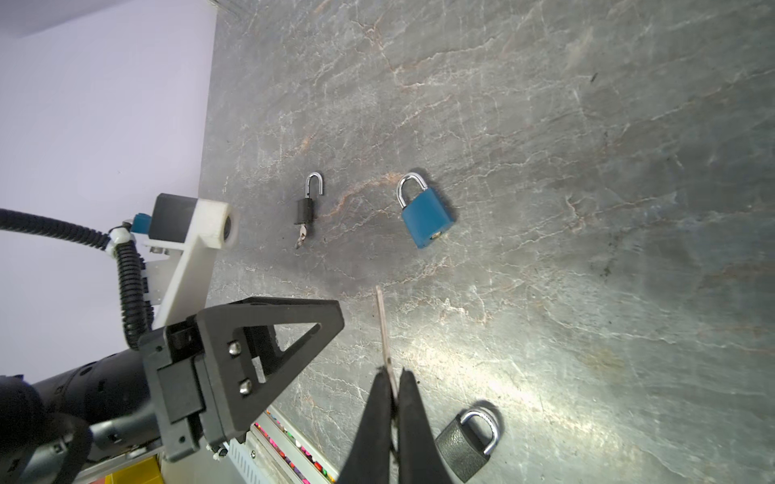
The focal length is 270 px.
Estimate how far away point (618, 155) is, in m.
0.163
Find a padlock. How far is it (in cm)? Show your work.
Location: (426, 215)
Edge pixels: (403, 218), (438, 196)
Span in the image = √((438 − 403)² + (218 − 196)²) = 41 px
Actual span ≈ 3.6 cm
Distance = focal length × actual span / span in the image = 270 × 3.6 / 41 = 23.7 cm
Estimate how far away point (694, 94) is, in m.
0.145
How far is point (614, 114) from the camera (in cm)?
16.6
